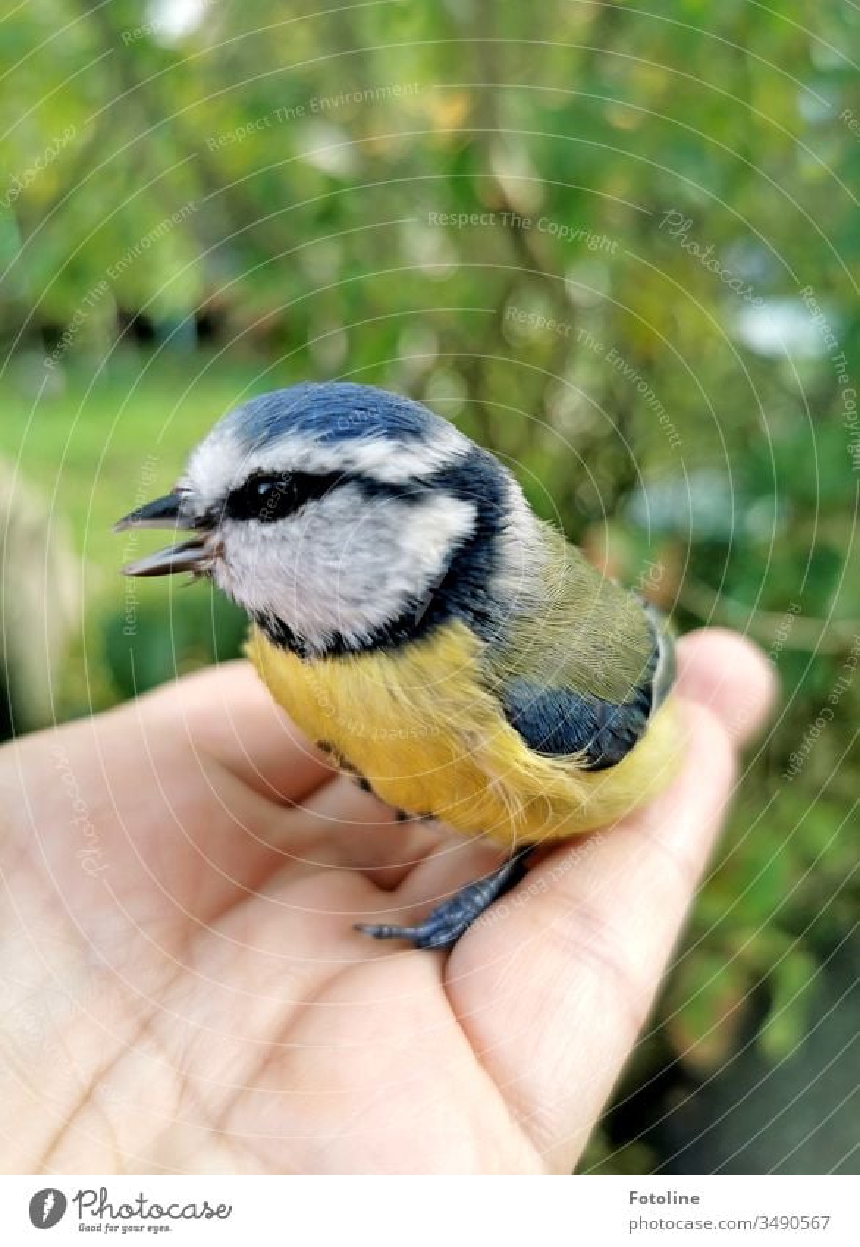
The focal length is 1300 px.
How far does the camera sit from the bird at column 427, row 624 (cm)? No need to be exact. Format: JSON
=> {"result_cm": 11}
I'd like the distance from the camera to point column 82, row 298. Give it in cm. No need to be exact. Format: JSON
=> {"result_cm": 13}
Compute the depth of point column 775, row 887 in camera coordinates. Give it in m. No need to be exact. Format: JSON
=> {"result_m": 0.14}
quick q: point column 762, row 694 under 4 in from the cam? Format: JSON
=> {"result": false}
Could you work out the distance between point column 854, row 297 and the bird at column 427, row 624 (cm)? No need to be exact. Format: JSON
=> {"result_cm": 6}
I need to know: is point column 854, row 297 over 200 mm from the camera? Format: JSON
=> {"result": false}
